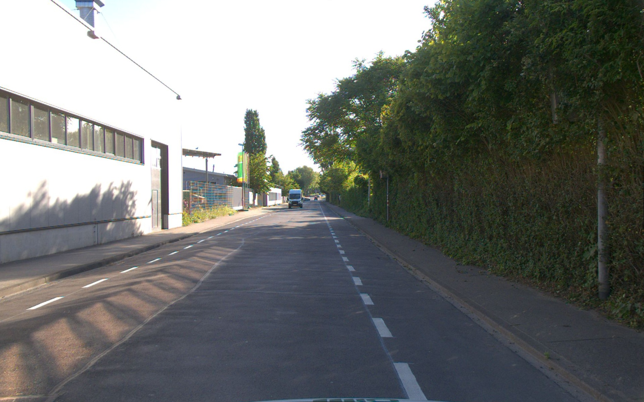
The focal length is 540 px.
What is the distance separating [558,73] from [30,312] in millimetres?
8090

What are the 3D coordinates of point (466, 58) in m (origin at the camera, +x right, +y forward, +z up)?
(2.12, 8.23, 2.02)

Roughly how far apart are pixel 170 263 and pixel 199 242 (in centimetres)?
623

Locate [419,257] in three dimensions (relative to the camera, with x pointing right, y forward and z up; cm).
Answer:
(231, 1349, -143)

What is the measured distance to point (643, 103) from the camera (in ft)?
23.2

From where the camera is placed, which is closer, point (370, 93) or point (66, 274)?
point (66, 274)

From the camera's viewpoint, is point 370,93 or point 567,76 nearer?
point 567,76

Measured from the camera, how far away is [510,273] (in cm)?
1025

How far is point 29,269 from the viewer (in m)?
12.4

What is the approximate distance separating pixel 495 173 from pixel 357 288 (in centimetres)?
433

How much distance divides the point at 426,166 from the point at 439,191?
1248 millimetres

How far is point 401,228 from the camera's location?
23.4m

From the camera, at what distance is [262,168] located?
7565 cm

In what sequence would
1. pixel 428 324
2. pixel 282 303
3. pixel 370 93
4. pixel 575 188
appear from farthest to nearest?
1. pixel 370 93
2. pixel 575 188
3. pixel 282 303
4. pixel 428 324

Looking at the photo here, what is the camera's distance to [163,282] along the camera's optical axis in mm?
9488

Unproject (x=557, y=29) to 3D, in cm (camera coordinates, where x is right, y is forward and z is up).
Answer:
(260, 611, 181)

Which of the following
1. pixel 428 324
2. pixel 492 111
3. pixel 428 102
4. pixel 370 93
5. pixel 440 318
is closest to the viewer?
pixel 428 324

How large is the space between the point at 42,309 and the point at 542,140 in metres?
8.20

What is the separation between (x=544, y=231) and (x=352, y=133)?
71.2 ft

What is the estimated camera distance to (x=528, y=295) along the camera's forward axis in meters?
8.16

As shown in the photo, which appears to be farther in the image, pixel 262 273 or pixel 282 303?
pixel 262 273

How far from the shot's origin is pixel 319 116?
34.0 m

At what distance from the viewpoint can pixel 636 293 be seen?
690 centimetres
